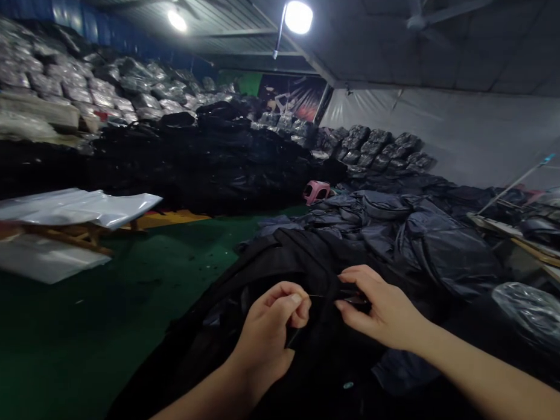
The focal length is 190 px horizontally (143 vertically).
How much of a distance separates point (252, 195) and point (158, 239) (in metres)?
0.914

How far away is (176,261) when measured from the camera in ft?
4.074

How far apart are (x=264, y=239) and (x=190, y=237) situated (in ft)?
3.970

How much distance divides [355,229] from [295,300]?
1.357 m

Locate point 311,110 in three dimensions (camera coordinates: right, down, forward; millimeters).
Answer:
(904, -3676, 5315)

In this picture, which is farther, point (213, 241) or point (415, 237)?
point (213, 241)

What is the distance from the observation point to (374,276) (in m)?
0.232

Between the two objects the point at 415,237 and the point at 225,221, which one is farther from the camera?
the point at 225,221

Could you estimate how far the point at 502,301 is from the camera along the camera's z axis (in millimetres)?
550

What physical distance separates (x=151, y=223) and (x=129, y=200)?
1.200ft

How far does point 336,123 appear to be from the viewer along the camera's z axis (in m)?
5.086

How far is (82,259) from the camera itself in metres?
1.119

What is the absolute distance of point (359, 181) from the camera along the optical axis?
12.245 feet

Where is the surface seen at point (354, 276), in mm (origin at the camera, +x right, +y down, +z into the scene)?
(98, 115, 238)

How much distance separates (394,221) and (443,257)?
1.605ft

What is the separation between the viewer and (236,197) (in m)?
1.970

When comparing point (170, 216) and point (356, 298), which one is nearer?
point (356, 298)

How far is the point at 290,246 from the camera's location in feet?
1.163

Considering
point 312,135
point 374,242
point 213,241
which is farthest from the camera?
point 312,135

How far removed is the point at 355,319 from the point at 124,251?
4.691ft

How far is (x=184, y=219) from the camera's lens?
1.835m

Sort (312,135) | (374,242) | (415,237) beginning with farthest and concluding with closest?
(312,135) → (374,242) → (415,237)

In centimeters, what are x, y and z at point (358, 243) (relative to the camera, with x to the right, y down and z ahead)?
(60.4, 33.8, 138.6)
